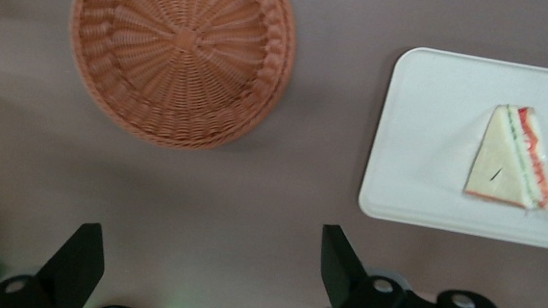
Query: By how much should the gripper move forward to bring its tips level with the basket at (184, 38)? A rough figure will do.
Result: 37cm.
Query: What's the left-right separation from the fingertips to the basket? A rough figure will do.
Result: 7cm left.
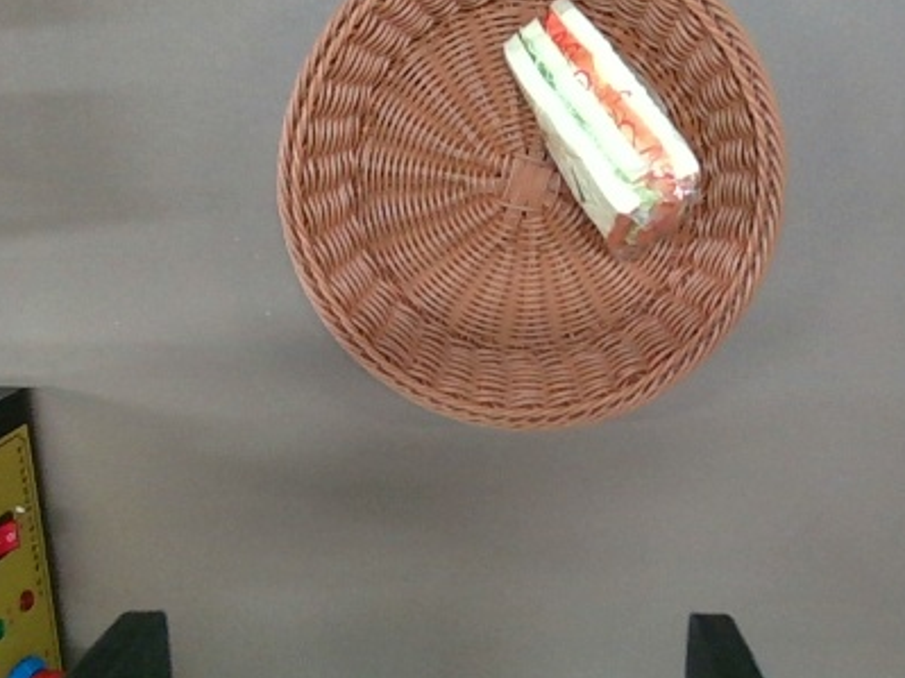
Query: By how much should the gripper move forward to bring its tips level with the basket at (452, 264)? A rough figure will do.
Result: 41cm.
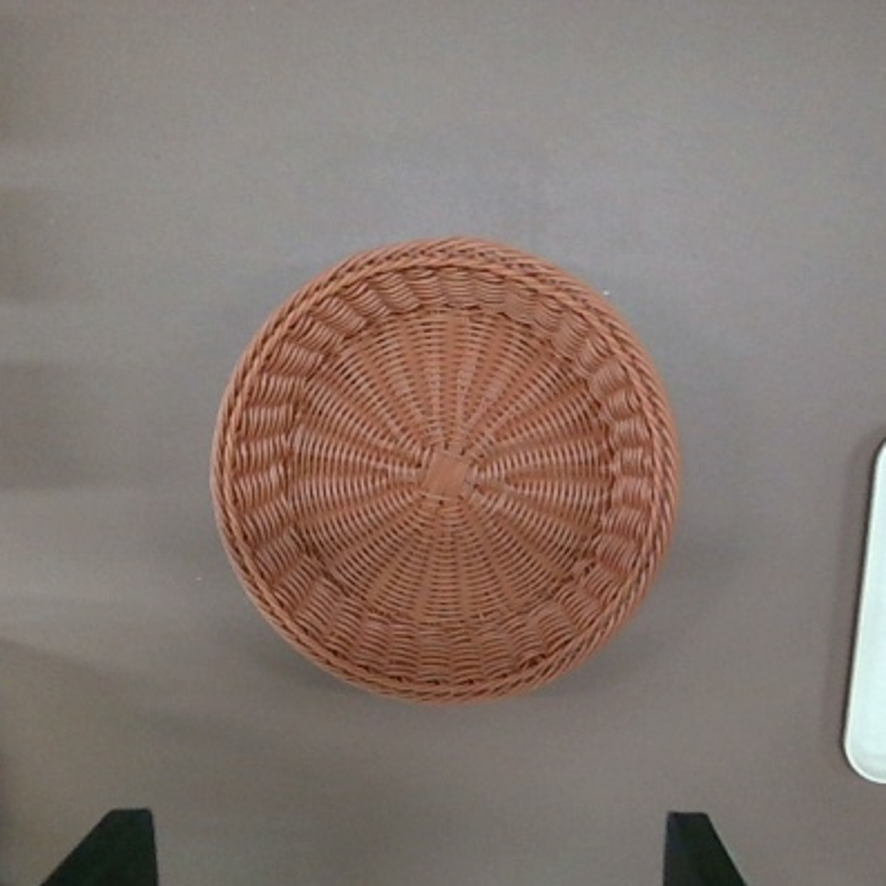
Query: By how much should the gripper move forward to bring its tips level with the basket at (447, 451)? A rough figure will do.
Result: 43cm.
